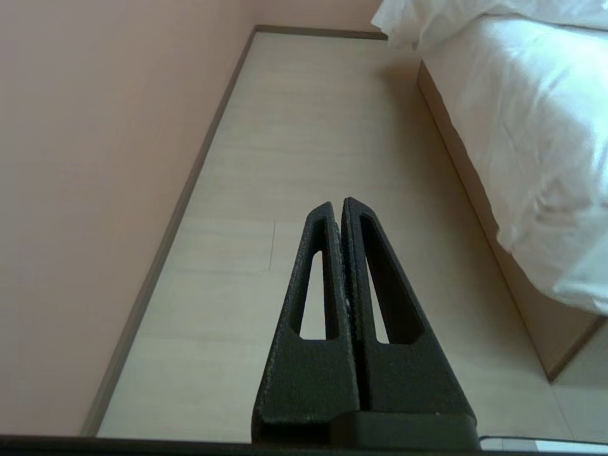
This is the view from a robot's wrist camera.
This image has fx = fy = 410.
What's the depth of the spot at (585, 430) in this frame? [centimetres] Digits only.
75.7

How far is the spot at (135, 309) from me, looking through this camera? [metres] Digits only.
0.866

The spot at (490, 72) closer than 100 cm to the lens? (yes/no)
Yes.

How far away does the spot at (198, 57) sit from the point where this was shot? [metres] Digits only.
1.243

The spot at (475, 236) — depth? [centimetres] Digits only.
115.3

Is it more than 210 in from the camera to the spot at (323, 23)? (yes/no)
No.

